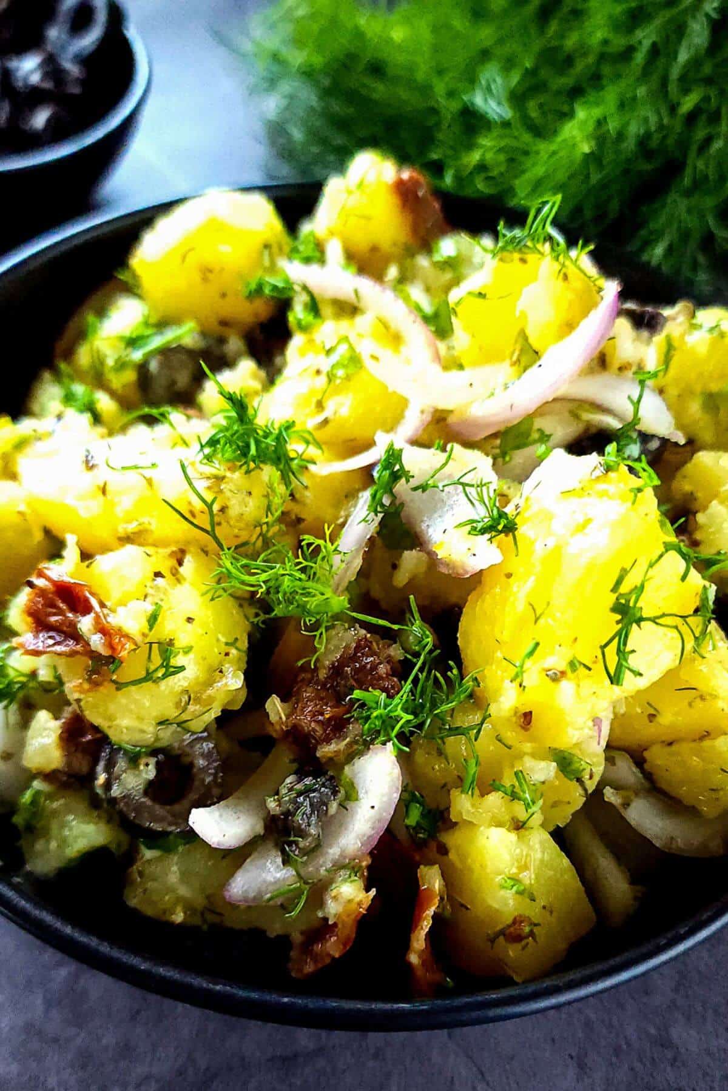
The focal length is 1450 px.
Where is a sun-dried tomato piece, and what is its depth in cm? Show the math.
Pixel: (333, 691)
Endpoints: (300, 748), (377, 637)
Apparent size = sqrt((377 - 300)^2 + (748 - 637)^2) = 135 px
Physical size ≈ 1.9 cm
Depth = focal length * physical size / apparent size = 1450 * 1.9 / 135 = 20.4 cm
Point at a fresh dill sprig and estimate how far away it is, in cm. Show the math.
Pixel: (419, 700)
Endpoints: (411, 598), (467, 792)
Apparent size = sqrt((467 - 411)^2 + (792 - 598)^2) = 202 px
Physical size ≈ 2.8 cm
Depth = focal length * physical size / apparent size = 1450 * 2.8 / 202 = 20.1 cm
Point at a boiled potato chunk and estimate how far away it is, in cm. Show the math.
Pixel: (576, 605)
Endpoints: (523, 740), (623, 469)
Apparent size = sqrt((623 - 523)^2 + (740 - 469)^2) = 289 px
Physical size ≈ 3.9 cm
Depth = focal length * physical size / apparent size = 1450 * 3.9 / 289 = 19.6 cm
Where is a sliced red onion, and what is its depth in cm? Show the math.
Pixel: (334, 833)
Endpoints: (238, 902), (400, 774)
Apparent size = sqrt((400 - 238)^2 + (902 - 774)^2) = 206 px
Physical size ≈ 2.8 cm
Depth = focal length * physical size / apparent size = 1450 * 2.8 / 206 = 19.7 cm
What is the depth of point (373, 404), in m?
0.222
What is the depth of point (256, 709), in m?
0.215
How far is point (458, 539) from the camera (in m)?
0.204
